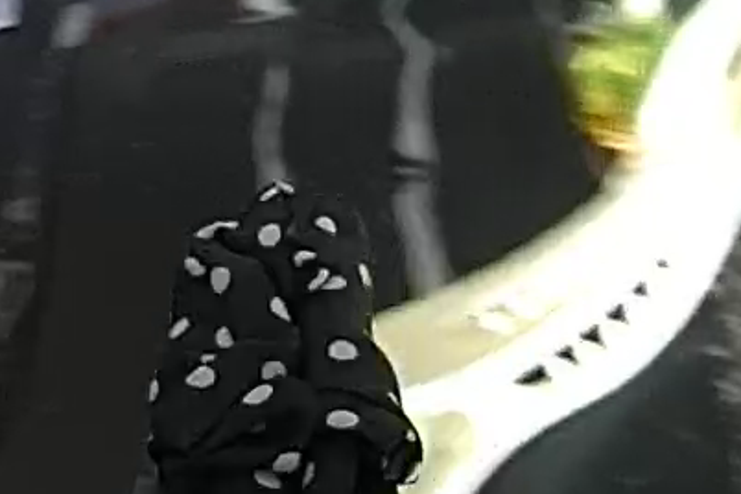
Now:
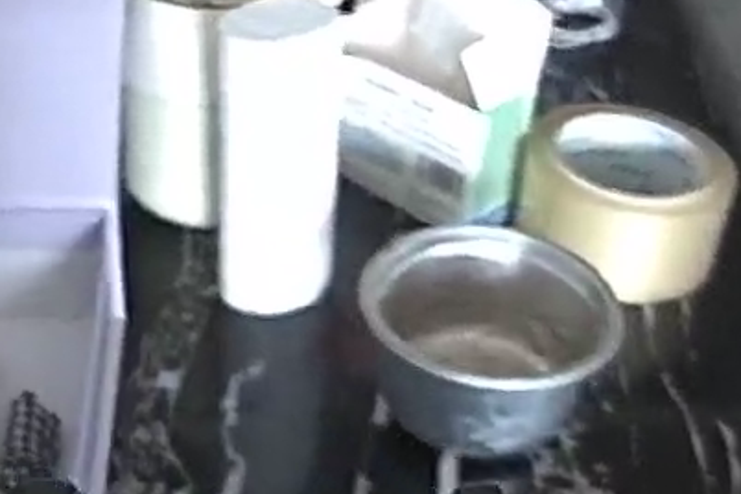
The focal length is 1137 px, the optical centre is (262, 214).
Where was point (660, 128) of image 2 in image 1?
out of view
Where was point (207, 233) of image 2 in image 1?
out of view
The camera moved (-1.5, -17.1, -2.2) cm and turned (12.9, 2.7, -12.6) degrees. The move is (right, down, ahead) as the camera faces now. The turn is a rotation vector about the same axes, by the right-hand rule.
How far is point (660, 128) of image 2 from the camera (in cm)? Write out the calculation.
In image 1: out of view, so can't triangulate
Estimated depth ≈ 53.8 cm
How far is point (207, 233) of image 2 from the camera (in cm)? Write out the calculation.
In image 1: out of view, so can't triangulate
Estimated depth ≈ 54.4 cm
